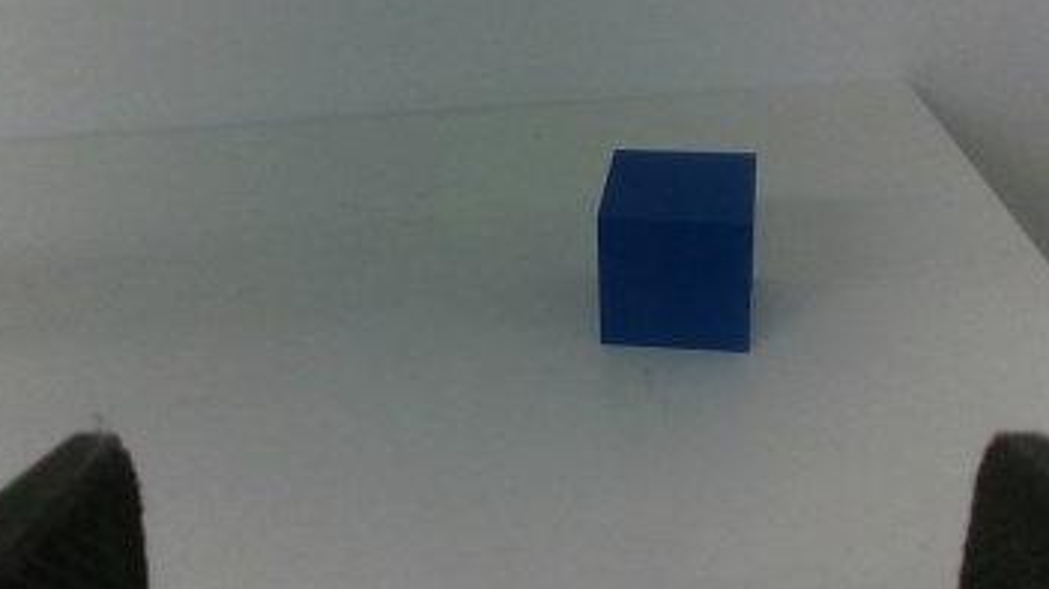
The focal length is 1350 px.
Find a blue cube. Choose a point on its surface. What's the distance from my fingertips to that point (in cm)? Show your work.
Where the fingertips would meet: at (544, 548), depth ≈ 11.9 cm
Blue cube: at (676, 201), depth ≈ 44.8 cm
Forward = object depth - fingertip depth = 44.8 - 11.9 = 32.9 cm
Right of the fingertips ≈ 6.4 cm
Down from the fingertips ≈ -2.6 cm
Total distance = √(forward² + right² + down²) = √(32.9² + 6.4² + (-2.6)²) = 33.6 cm
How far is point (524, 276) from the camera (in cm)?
51.6
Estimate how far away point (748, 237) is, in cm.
43.4
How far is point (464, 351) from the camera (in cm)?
47.1
